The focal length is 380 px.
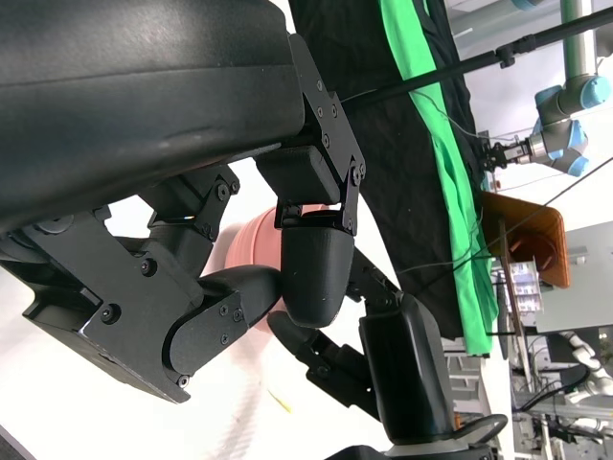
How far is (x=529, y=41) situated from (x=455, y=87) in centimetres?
42.7

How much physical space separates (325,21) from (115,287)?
31.14 inches

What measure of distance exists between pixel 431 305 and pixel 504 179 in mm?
983

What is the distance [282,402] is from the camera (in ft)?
1.199

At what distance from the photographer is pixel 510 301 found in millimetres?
1033

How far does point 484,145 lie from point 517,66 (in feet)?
2.209

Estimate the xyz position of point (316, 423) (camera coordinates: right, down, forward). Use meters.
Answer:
(0.005, 0.210, 0.411)

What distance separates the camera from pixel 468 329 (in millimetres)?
1064

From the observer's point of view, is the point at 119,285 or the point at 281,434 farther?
the point at 281,434

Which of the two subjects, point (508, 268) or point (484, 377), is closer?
point (508, 268)

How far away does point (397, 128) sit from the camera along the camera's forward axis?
0.838 meters

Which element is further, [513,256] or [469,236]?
[513,256]

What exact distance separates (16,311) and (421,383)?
0.710 ft

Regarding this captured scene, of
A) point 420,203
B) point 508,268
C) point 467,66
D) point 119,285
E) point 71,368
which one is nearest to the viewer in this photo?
point 119,285

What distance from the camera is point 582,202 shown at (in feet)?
5.647

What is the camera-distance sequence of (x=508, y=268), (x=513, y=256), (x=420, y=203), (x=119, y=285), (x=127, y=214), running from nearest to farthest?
(x=119, y=285) < (x=127, y=214) < (x=420, y=203) < (x=508, y=268) < (x=513, y=256)

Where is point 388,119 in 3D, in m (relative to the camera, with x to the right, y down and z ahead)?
(0.168, -0.244, 0.834)

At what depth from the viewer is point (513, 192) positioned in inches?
68.78

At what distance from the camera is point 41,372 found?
198 mm

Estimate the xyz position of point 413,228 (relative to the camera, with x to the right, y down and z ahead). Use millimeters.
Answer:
(252, -4, 945)

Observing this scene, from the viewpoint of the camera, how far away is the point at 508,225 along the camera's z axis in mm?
1158

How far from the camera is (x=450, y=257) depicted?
953 mm

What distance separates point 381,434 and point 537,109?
1.065 metres
